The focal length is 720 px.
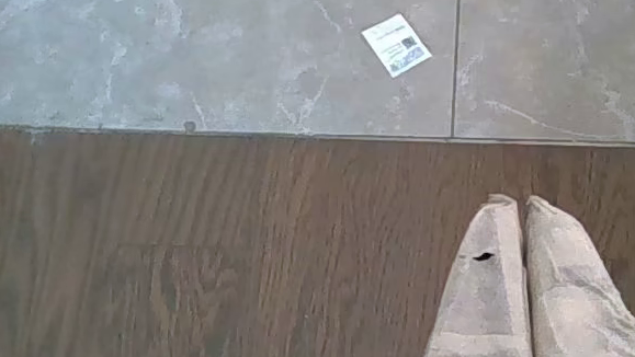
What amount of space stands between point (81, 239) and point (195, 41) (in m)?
0.268

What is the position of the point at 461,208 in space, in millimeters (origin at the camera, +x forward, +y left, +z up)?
(739, -150, -32)

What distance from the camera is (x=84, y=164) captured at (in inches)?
33.24

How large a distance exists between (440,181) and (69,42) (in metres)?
0.476

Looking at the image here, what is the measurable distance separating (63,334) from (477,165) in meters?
0.460

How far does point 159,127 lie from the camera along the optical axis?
851 mm

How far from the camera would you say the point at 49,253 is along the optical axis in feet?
2.635

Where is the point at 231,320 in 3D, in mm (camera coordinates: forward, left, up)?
(733, 85, -144)

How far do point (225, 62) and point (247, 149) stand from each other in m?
0.121

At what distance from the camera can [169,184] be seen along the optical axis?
815 millimetres

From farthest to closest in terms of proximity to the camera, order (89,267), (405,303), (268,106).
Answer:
(268,106) → (89,267) → (405,303)

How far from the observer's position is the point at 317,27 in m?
0.882

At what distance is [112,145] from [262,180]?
17.6 centimetres

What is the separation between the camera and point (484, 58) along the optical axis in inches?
32.36

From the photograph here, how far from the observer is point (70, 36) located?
0.931 metres

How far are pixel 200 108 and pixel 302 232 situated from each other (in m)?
0.198

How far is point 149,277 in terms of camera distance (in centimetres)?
77.0

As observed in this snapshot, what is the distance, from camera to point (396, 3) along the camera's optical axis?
878mm

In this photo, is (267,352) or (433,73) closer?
(267,352)

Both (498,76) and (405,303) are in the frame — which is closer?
(405,303)

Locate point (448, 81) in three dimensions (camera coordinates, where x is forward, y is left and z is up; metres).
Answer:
(0.817, -0.149, 0.110)

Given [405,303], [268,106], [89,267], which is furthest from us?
[268,106]
